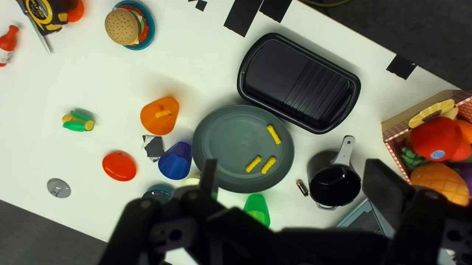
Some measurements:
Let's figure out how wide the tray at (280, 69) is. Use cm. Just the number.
15.3
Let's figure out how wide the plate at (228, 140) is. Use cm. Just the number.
24.8
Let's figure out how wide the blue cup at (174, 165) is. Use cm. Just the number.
9.1
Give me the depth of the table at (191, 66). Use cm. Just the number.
60.6
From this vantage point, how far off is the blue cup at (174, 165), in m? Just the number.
0.649
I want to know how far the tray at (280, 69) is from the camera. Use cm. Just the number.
57.9
